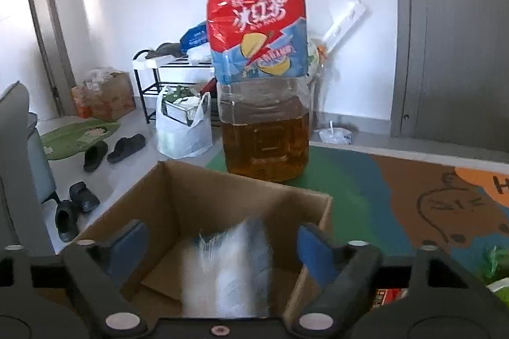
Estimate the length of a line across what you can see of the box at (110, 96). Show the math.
Physical size: about 30.6 cm
Edge pixels: (102, 82), (122, 116)
Size in pixels = sqrt((122 - 102)^2 + (116 - 82)^2) = 39 px
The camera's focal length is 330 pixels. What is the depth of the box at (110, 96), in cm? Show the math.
Depth = focal length * physical size / size in pixels = 330 * 30.6 / 39 = 258.9 cm
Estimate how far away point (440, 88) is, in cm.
151.6
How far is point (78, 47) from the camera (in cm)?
246.9
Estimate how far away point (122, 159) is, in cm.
194.8
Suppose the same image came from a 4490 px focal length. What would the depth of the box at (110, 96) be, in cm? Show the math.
Depth = focal length * physical size / size in pixels = 4490 * 30.6 / 39 = 3522.9 cm
